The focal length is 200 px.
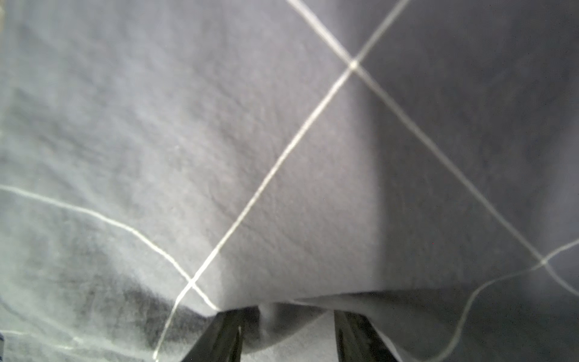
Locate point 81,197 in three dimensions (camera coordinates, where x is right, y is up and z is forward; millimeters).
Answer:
(-63, -3, 62)

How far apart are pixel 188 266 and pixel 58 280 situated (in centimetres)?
5.0

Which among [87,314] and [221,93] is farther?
[87,314]

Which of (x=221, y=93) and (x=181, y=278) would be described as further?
(x=181, y=278)

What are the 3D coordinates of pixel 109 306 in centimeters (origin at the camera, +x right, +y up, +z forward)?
(-7.3, -4.6, 8.2)

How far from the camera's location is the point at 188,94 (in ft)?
0.160

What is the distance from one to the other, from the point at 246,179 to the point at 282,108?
22mm

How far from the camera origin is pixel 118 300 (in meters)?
0.082

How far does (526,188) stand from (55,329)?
0.173 meters

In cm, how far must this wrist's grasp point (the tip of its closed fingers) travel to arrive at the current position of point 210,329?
3.8

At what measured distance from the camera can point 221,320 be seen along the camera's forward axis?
7.3cm

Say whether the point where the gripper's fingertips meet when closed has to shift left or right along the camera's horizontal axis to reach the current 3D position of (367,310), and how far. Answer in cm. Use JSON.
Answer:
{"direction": "right", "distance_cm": 3.1}

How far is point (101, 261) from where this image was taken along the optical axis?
0.076 m

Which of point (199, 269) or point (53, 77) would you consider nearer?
point (53, 77)

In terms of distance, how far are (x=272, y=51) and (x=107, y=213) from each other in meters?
0.069

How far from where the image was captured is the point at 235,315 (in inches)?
3.09

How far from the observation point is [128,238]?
0.235 feet

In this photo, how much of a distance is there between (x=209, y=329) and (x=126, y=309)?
42 mm

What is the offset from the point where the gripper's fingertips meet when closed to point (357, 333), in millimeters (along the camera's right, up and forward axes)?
(23, 5, -28)

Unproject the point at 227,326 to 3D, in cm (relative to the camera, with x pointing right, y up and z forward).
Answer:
(-2.1, -4.7, 7.2)

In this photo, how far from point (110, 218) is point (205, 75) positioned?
0.056 m

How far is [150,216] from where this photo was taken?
0.067 metres

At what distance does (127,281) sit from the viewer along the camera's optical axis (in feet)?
0.262

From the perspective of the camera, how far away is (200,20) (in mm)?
43
